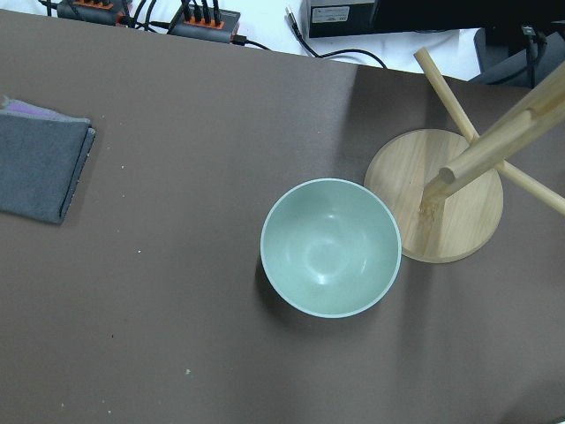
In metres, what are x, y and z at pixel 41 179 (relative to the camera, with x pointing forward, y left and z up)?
(0.463, 0.274, 0.035)

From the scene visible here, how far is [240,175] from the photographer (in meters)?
0.468

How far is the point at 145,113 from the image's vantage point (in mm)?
489

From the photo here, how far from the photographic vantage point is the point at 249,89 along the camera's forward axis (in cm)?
49.2

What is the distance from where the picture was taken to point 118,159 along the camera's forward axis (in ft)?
1.565

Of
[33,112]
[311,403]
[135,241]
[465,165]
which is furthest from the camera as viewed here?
[33,112]

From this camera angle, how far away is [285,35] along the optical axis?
2.029 ft

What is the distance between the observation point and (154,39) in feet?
1.677

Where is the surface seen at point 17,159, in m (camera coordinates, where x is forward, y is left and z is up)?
(0.470, 0.308, 0.059)

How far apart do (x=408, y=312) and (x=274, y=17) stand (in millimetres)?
471

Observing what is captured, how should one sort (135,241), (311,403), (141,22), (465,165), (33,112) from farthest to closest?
(141,22) → (33,112) → (135,241) → (311,403) → (465,165)

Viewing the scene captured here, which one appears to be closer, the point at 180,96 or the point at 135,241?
the point at 135,241

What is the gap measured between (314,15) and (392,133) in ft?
0.739

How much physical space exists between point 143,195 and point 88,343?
0.168m

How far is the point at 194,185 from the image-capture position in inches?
18.40

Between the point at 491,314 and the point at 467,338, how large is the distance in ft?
0.119

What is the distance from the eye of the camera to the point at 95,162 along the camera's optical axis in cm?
47.7

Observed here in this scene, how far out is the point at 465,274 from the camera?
43.7 centimetres

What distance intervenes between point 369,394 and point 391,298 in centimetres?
9.9

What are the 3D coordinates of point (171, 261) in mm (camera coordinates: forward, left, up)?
(448, 123, -56)

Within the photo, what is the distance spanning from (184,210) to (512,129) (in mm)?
339

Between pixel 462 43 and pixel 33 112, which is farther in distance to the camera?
pixel 462 43

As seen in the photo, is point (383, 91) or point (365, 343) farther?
point (383, 91)
